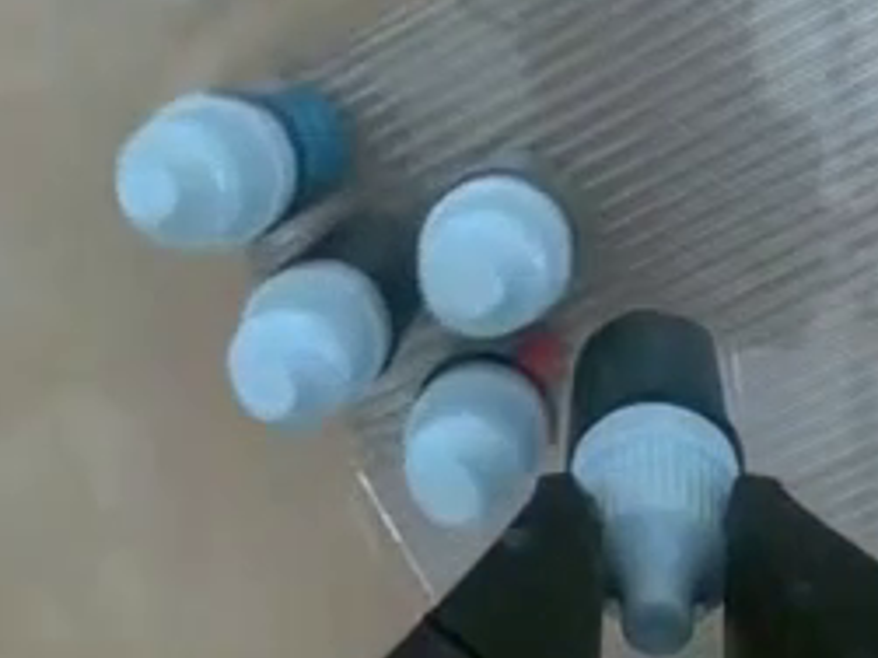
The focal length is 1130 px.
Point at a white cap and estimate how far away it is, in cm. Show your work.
Position in the image: (494, 229)
Opposite edges: (494, 176), (494, 334)
Apparent size = 334 − 176 = 158 px
True size ≈ 1.8 cm
Distance from the camera = focal length × true size ÷ apparent size = 1130 × 1.8 ÷ 158 = 12.9 cm
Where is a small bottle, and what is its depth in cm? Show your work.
Position in the image: (330, 309)
Opposite edges: (286, 268), (373, 382)
Apparent size = √((373 − 286)² + (382 − 268)²) = 143 px
True size ≈ 1.7 cm
Distance from the camera = focal length × true size ÷ apparent size = 1130 × 1.7 ÷ 143 = 13.4 cm
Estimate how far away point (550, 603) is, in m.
0.079
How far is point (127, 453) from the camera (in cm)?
17.6
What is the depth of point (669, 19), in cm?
15.3
